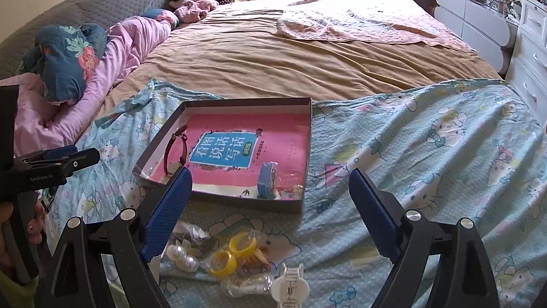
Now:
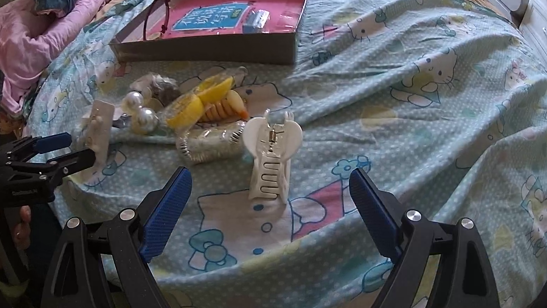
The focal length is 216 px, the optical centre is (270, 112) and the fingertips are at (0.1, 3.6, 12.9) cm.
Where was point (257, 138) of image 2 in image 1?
[280, 293]
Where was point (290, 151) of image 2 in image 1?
[301, 298]
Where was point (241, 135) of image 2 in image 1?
[269, 291]
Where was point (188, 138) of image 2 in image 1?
[230, 285]
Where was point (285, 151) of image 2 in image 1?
[298, 299]
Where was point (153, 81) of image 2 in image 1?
[191, 236]
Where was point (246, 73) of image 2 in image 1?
[264, 224]
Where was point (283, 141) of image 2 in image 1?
[297, 293]
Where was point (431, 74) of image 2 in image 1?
[416, 202]
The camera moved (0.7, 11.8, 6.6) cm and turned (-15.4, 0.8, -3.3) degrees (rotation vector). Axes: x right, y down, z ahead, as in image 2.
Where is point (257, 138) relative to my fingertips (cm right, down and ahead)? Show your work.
Same point in image 1: (280, 293)
Lens distortion: too large to triangulate
Depth by eye ≈ 14.3 cm
Right of the camera = (x - centre x) × depth / focal length = (257 - 270) × 14.3 / 216 = -0.9 cm
Down from the camera = (y - centre y) × depth / focal length = (138 - 112) × 14.3 / 216 = 1.7 cm
Offset = (right, down, depth) - fingertips = (-0.9, 1.7, 14.3) - (0.1, 3.6, 12.9) = (-1.0, -1.9, 1.4) cm
Between the fingers? no
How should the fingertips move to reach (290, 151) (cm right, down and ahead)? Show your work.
Same point in image 1: (301, 298)
Lens distortion: too large to triangulate
Depth by eye ≈ 13.6 cm
Right of the camera = (x - centre x) × depth / focal length = (290 - 270) × 13.6 / 216 = 1.3 cm
Down from the camera = (y - centre y) × depth / focal length = (151 - 112) × 13.6 / 216 = 2.5 cm
Offset = (right, down, depth) - fingertips = (1.3, 2.5, 13.6) - (0.1, 3.6, 12.9) = (1.2, -1.1, 0.7) cm
Between the fingers? maybe
